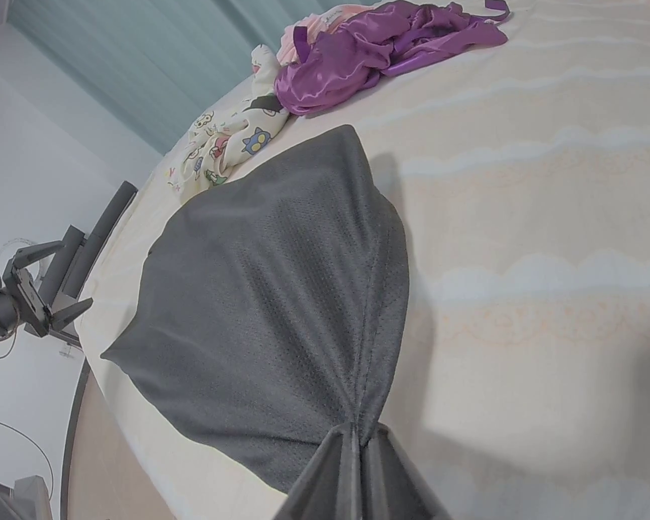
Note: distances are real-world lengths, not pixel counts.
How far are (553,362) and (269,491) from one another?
128mm

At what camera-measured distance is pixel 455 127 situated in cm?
14.7

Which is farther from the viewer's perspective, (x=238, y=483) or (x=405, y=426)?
(x=238, y=483)

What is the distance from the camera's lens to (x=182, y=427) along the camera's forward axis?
4.88 inches

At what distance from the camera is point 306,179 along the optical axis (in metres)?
0.14

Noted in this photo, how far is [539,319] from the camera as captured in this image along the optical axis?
0.07m

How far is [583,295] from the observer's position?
0.211ft

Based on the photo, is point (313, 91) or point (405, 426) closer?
point (405, 426)

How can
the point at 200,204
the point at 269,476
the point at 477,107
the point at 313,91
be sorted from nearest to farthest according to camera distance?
1. the point at 269,476
2. the point at 477,107
3. the point at 200,204
4. the point at 313,91

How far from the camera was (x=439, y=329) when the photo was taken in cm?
9.1

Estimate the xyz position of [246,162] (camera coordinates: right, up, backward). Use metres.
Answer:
(-0.102, 0.127, -0.329)

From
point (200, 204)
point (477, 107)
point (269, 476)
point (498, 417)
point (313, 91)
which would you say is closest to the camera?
point (498, 417)

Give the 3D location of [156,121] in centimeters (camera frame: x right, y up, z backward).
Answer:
(-156.1, 129.3, -208.0)

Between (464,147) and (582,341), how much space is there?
0.389 feet

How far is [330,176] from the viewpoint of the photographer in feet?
0.43

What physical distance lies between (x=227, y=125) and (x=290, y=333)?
30.4 centimetres

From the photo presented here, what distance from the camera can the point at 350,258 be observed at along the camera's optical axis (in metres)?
0.11

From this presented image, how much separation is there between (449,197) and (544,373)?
91 millimetres

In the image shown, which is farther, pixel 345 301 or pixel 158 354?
pixel 158 354

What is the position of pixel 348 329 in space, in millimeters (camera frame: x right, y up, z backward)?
(9, -28, -102)

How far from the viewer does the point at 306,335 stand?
10.6cm

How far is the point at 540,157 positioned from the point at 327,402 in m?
0.15

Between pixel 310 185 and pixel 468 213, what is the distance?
0.259ft
